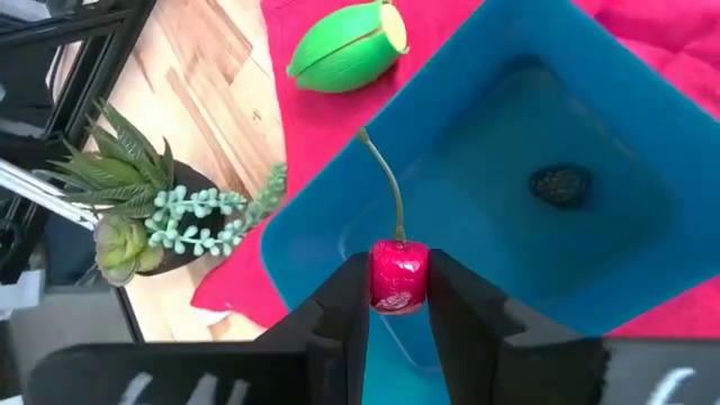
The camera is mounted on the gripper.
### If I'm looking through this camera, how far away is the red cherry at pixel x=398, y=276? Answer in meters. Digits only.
0.097

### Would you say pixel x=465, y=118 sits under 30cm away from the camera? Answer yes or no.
yes

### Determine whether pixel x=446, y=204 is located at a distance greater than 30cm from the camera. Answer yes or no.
no

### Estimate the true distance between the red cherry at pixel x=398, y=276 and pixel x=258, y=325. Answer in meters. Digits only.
0.244

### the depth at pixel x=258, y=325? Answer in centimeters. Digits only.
30.3

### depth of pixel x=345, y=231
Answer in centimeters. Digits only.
25.0

